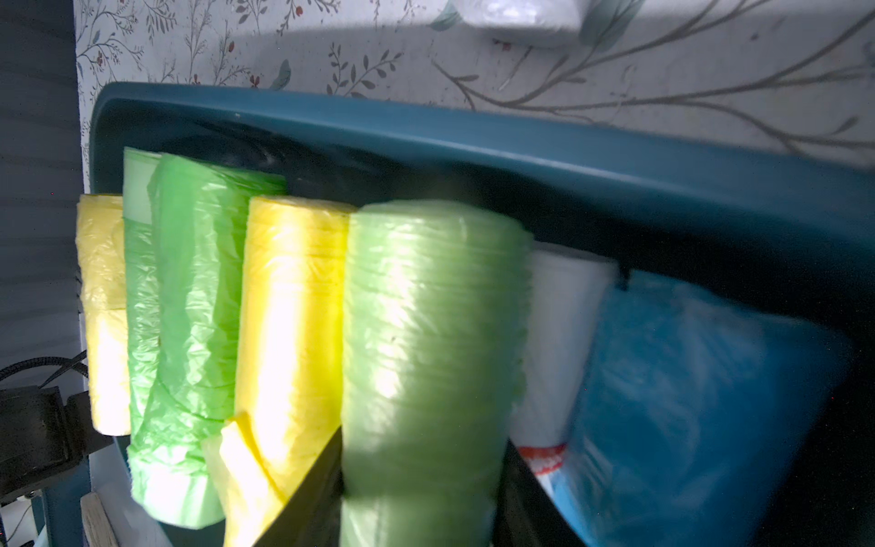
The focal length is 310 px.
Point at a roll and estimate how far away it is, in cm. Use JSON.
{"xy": [435, 295], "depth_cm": 6.4}
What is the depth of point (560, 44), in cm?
11.3
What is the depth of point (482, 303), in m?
0.065
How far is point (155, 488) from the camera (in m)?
0.131
